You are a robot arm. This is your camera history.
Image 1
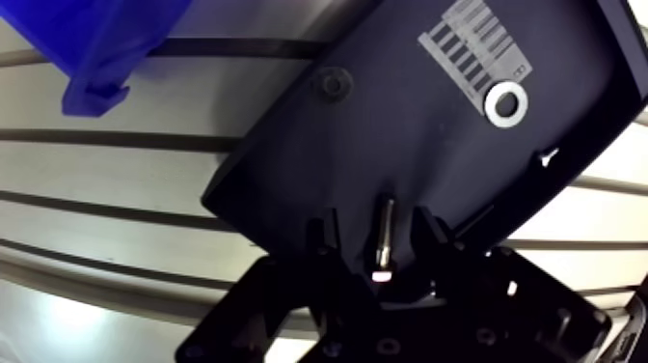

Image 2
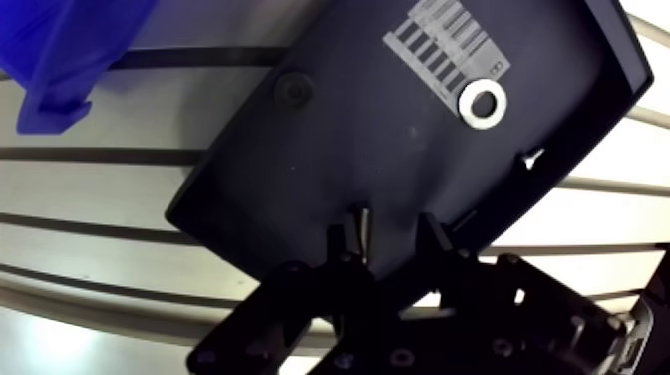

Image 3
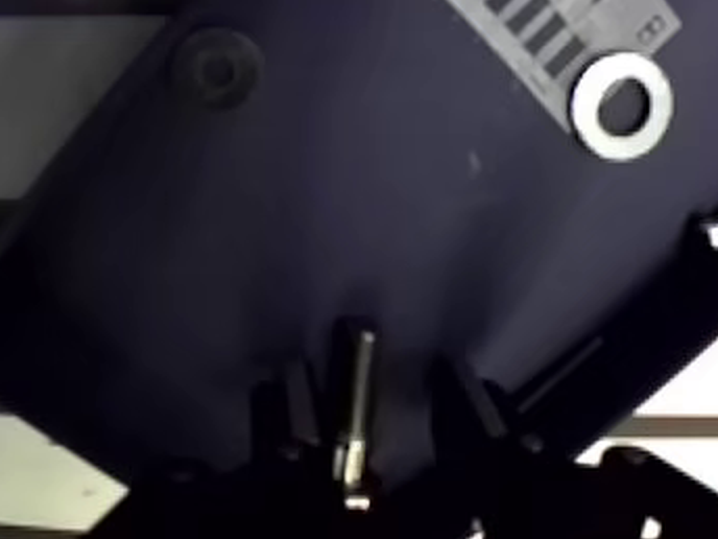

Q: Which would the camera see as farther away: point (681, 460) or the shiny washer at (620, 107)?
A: Point (681, 460).
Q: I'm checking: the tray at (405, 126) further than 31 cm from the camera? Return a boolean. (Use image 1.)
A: False
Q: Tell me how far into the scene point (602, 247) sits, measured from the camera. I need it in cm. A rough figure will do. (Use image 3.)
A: 18 cm.
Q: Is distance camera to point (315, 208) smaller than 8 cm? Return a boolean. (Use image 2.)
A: False
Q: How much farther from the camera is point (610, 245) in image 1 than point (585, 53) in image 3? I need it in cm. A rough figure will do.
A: 6 cm.
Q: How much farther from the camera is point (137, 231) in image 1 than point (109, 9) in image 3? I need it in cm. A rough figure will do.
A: 6 cm.
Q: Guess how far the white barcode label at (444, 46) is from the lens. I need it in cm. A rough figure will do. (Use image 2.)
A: 15 cm.
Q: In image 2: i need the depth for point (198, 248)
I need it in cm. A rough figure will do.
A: 21 cm.
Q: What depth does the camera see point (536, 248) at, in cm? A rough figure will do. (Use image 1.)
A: 21 cm.
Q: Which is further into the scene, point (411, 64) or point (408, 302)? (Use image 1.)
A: Point (408, 302).
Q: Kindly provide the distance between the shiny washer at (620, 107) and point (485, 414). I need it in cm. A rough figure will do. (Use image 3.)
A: 7 cm.
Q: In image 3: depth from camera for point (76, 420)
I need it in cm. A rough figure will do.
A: 16 cm.
